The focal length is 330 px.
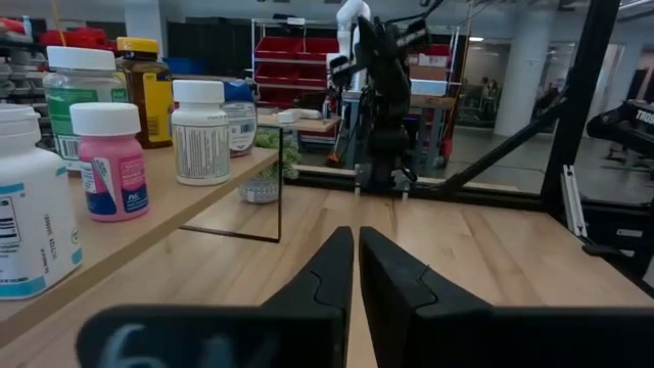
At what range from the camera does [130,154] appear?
22.4cm

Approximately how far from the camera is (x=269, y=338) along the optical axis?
0.111ft

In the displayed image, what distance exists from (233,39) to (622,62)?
4.790 meters

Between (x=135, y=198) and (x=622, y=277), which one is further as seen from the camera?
(x=622, y=277)

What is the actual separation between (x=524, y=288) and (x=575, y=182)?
36.3 centimetres

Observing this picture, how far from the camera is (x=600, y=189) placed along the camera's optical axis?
332.9cm

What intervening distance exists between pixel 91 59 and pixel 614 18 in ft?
2.626

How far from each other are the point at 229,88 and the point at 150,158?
125 millimetres

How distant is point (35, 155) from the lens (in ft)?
0.493

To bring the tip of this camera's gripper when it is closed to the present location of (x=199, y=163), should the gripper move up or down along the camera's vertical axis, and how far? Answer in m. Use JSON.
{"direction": "up", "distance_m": 0.041}

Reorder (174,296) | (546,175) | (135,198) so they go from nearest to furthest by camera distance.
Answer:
(135,198) → (174,296) → (546,175)

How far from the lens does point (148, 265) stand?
439 millimetres

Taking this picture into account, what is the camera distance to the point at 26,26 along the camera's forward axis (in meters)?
2.978

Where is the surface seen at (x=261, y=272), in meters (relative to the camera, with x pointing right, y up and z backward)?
(-0.091, -0.114, -0.441)

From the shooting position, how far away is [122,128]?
0.215 metres

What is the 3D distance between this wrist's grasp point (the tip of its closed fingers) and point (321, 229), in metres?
0.468

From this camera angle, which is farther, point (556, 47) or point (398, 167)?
point (556, 47)

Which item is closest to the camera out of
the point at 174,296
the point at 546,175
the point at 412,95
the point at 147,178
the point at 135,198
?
the point at 135,198

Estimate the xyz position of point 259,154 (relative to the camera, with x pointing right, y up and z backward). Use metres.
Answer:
(-0.093, 0.043, -0.442)

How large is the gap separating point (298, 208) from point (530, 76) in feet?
15.624

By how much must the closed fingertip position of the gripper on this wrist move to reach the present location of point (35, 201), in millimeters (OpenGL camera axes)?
(-141, 12, -37)

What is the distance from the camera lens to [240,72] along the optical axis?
415.5 cm

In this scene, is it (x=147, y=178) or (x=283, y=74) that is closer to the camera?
(x=147, y=178)

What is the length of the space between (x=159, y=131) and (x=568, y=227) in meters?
0.741

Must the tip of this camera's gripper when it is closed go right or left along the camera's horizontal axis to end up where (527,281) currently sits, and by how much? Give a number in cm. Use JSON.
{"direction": "right", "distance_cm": 26.5}

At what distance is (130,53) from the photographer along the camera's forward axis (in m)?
0.402

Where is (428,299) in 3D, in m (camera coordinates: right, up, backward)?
(0.019, -0.021, -0.062)
